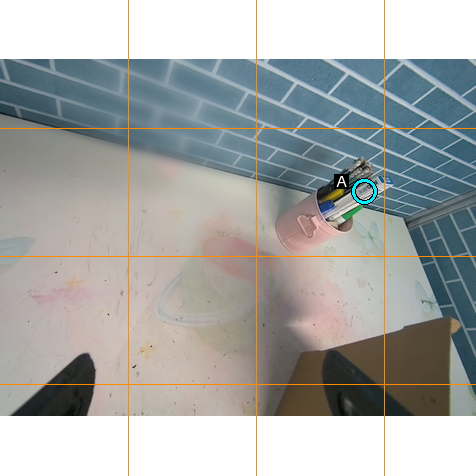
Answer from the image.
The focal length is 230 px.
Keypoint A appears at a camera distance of 390 mm.
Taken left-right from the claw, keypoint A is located 268 mm right.
